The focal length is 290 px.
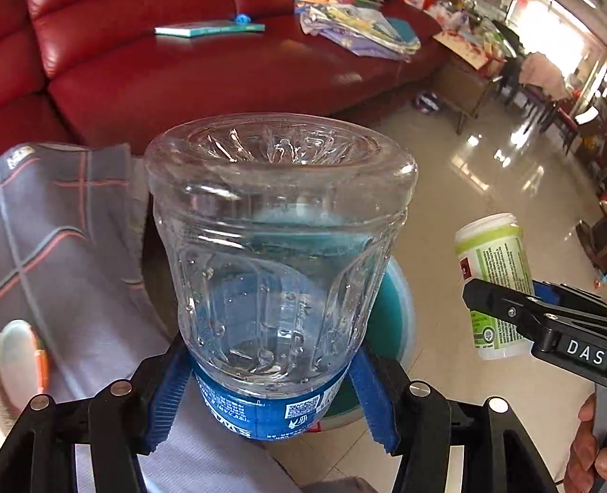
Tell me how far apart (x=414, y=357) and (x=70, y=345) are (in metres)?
0.781

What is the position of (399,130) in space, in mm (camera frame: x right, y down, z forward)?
(497, -586, 1343)

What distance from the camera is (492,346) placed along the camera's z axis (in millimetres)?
155

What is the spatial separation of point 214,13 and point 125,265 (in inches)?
38.03

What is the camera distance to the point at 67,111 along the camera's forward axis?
40.0 centimetres

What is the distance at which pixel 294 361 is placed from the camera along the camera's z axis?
3.19 inches

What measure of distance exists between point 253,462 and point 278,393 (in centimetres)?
11.8

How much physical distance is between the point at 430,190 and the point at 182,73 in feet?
3.328

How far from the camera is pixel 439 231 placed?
1.007 meters

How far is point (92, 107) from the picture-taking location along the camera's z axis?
40.4 cm

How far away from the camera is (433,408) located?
0.066 meters

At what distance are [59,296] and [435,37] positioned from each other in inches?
69.80

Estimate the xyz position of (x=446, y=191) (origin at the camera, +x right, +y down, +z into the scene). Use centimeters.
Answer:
(63.7, -24.7, 116.4)

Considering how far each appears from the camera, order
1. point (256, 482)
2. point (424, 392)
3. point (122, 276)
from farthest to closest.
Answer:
1. point (122, 276)
2. point (256, 482)
3. point (424, 392)

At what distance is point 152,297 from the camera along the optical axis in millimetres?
641

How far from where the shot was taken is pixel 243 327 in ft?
0.246

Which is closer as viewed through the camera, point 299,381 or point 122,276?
point 299,381

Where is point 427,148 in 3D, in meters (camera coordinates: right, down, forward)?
(0.633, -0.493, 1.320)

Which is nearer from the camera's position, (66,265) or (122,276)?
(66,265)

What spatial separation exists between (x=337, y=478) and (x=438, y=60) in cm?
172.9

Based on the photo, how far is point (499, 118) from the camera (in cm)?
209.8

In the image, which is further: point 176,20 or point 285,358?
point 176,20

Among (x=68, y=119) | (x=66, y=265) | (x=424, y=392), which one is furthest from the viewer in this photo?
(x=68, y=119)
